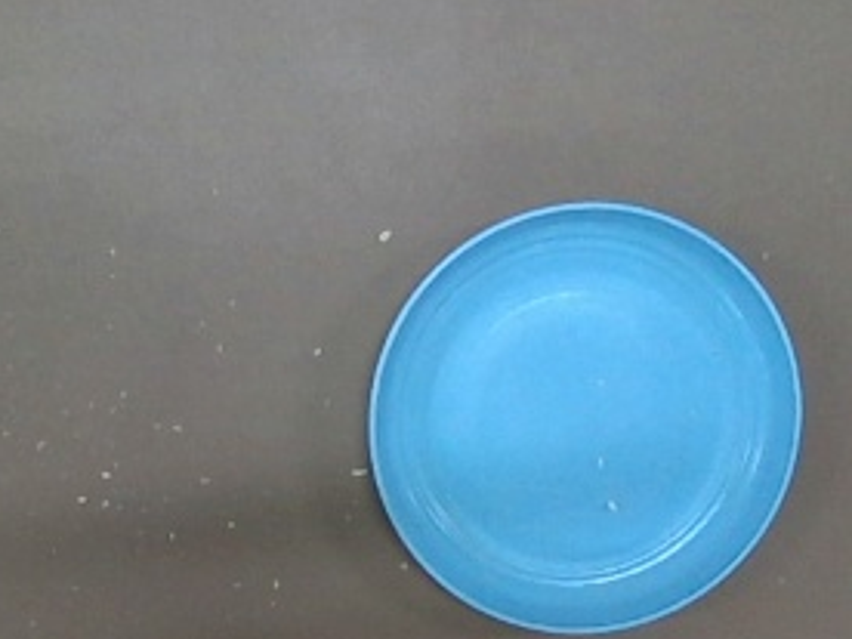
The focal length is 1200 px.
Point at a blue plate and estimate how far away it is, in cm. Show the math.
Pixel: (584, 409)
Edge pixels: (371, 418), (801, 418)
Span in pixels = 801 − 371 = 430 px
Physical span ≈ 19.8 cm
Distance = focal length × physical span ÷ span in pixels = 1200 × 19.8 ÷ 430 = 55.3 cm
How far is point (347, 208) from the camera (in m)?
0.548
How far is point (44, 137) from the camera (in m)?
0.538
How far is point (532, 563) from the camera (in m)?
0.575
